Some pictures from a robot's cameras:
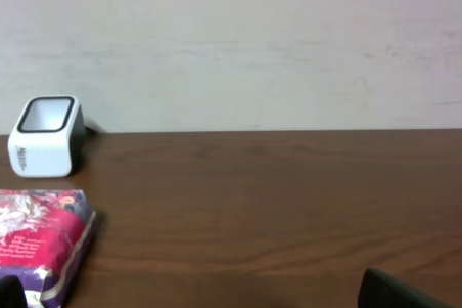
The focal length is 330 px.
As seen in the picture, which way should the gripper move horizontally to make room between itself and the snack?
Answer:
right
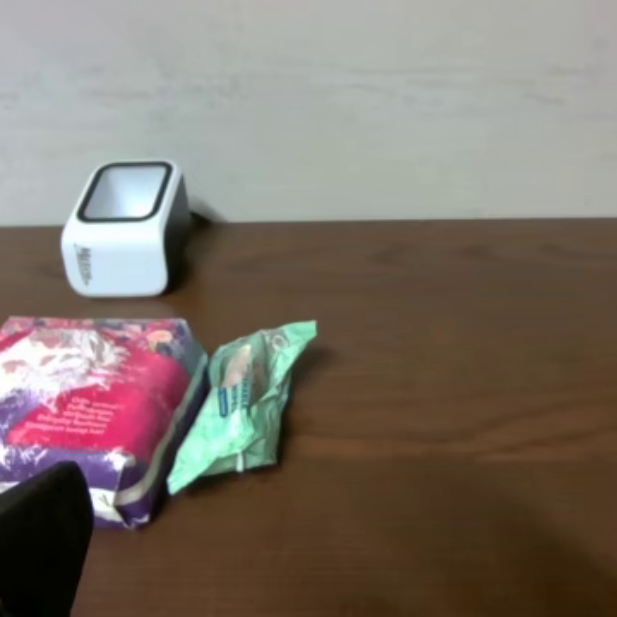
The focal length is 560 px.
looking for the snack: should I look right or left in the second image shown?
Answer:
left
